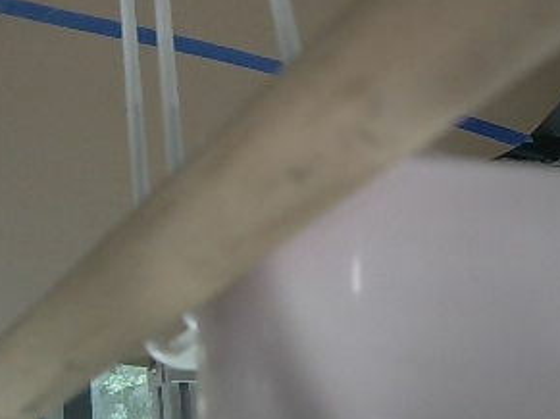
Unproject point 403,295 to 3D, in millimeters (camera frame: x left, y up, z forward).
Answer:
(-13, -9, 98)

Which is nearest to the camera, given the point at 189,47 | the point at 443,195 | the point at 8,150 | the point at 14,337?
the point at 443,195

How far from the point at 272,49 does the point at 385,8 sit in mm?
303

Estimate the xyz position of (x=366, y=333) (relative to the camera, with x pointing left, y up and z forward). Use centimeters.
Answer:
(-1.0, -1.4, 10.0)

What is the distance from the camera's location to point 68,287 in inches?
4.34

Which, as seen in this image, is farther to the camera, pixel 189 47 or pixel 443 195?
pixel 189 47

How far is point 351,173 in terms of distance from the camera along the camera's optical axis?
0.077 metres

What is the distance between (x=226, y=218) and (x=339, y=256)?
0.018 metres

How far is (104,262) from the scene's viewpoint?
102 mm

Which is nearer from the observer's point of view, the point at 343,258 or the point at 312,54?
the point at 312,54

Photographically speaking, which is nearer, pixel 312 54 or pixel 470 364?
pixel 312 54

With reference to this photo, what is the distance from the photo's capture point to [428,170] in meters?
0.095

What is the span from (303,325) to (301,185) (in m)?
0.028

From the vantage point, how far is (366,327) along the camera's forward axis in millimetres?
99

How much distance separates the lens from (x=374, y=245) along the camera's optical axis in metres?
0.097

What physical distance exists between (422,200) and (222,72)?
0.288 m

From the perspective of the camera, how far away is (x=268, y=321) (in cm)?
10.5

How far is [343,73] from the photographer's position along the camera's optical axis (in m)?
0.070

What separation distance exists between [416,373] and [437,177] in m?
0.022

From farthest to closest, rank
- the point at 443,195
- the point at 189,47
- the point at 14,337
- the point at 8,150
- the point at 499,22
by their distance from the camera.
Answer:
the point at 8,150, the point at 189,47, the point at 14,337, the point at 443,195, the point at 499,22

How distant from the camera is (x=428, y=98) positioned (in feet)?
0.224

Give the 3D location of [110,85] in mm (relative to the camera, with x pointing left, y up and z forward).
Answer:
(71, 52, 372)

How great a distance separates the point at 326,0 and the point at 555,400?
0.259m
